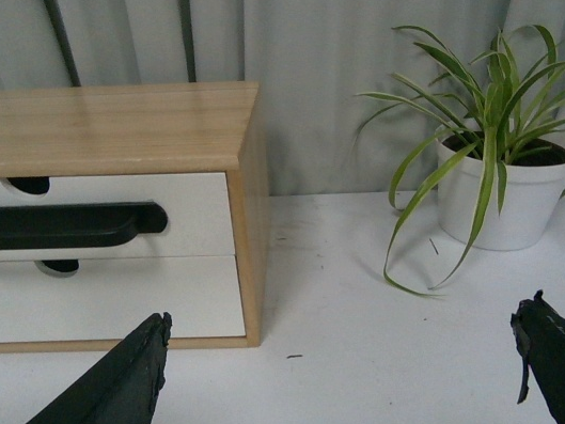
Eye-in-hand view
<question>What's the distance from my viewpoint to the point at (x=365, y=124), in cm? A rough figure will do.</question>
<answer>65</answer>
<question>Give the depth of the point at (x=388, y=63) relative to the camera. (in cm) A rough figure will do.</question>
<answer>60</answer>
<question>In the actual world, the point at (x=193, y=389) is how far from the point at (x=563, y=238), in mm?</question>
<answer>527</answer>
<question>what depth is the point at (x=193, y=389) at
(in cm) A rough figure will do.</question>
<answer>40</answer>
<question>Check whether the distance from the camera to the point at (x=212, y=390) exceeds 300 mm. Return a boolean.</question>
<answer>True</answer>
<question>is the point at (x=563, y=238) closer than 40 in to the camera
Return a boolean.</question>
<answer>True</answer>
